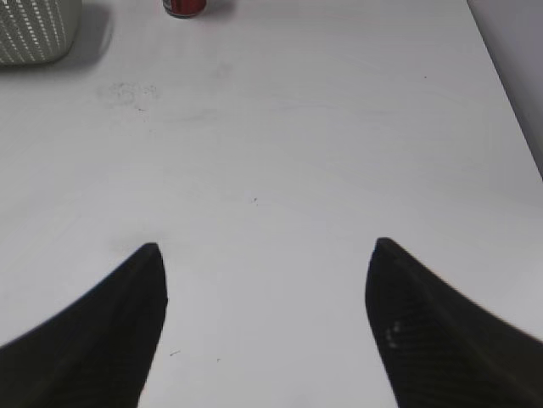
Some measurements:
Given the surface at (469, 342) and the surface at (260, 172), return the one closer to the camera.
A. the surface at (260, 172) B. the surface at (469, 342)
B.
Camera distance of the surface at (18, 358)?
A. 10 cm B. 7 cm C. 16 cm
B.
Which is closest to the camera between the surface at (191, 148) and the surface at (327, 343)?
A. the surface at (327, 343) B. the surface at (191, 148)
A.
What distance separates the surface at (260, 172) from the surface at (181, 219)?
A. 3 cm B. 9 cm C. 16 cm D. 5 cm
B.
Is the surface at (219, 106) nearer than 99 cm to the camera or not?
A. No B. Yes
B.
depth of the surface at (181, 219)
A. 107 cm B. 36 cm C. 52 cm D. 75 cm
B.
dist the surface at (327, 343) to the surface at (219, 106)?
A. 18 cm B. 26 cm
B.
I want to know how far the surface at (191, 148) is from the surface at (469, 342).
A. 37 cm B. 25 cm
A.
